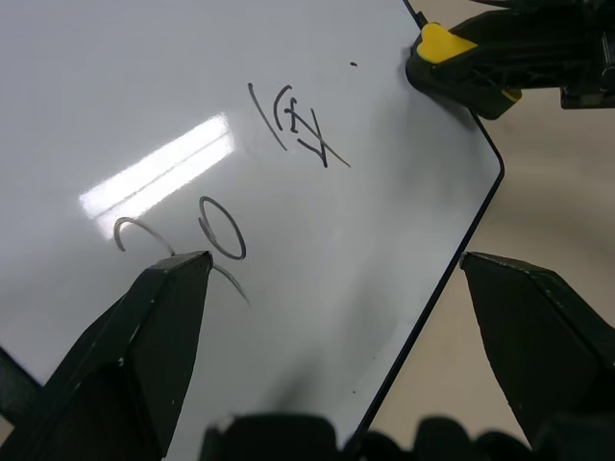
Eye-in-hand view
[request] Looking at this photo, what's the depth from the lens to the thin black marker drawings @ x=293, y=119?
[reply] 17.4 cm.
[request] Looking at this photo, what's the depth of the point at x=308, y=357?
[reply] 15.3 cm.
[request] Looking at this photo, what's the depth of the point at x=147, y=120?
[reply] 13.6 cm.
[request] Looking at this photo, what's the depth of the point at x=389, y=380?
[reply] 18.0 cm.
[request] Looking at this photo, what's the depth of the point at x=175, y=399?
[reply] 7.6 cm.
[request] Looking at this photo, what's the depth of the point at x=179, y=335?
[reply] 8.0 cm.
